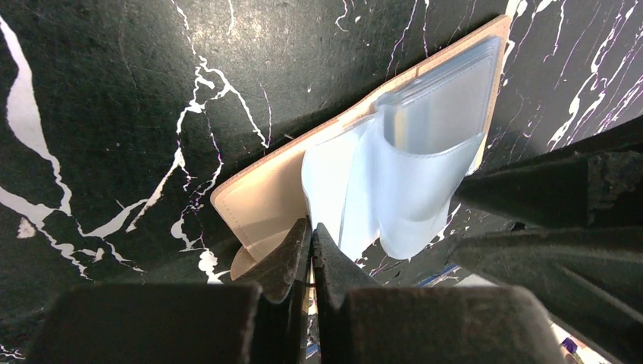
How far is it from the spot at pixel column 252, row 129 over to the spot at pixel column 31, row 90, in inches? Just the number.
2.4
Check whether the distance from the camera to the spot at pixel column 296, row 97 is below 8 inches.
yes
Where along the depth axis is the spot at pixel column 601, row 220, counting from the camera, in inches? Just the number.
5.8
depth check: the spot at pixel column 31, row 90 beyond the spot at pixel column 241, row 49?
no
how far away is the spot at pixel column 252, row 129 from the camera in this shot
Measure in inches. Just the number.
4.6
